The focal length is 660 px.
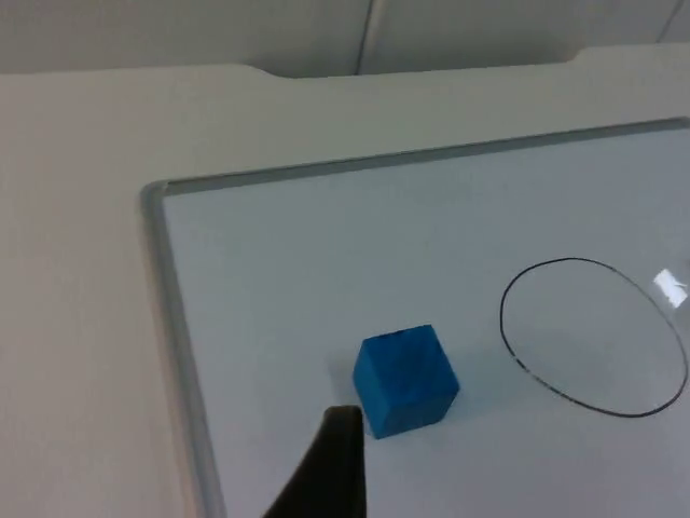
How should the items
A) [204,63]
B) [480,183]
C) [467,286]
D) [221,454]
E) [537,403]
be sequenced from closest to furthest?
[221,454] → [537,403] → [467,286] → [480,183] → [204,63]

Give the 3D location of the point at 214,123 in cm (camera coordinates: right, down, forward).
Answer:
(-12.4, -13.5, 60.8)

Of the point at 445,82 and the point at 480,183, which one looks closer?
the point at 480,183

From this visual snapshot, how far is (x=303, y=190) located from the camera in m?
0.569

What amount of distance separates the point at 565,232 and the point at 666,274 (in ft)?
0.295

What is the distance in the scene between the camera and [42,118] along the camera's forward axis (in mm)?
578

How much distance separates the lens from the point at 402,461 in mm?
426

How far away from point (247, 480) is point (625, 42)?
2.341 feet

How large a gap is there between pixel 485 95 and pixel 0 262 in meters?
0.488

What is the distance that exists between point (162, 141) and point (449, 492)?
0.376m

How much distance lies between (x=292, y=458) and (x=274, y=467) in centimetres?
1.3

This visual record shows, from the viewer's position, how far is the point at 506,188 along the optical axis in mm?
608

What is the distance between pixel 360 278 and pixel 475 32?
0.386 m

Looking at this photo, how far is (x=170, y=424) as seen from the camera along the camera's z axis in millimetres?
420

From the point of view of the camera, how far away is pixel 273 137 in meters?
0.608

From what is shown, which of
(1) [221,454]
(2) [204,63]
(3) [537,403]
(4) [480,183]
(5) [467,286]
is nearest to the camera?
(1) [221,454]

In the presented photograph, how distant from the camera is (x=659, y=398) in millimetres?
485

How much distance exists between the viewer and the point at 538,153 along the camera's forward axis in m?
0.648

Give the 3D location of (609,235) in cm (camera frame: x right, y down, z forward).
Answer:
(23.0, -3.1, 58.8)

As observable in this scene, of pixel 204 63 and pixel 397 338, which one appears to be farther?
pixel 204 63

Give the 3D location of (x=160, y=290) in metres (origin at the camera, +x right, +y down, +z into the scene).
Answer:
(-0.137, 0.015, 0.482)

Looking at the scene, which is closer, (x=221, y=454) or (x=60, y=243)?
(x=221, y=454)

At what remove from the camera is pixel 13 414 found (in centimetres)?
40.9
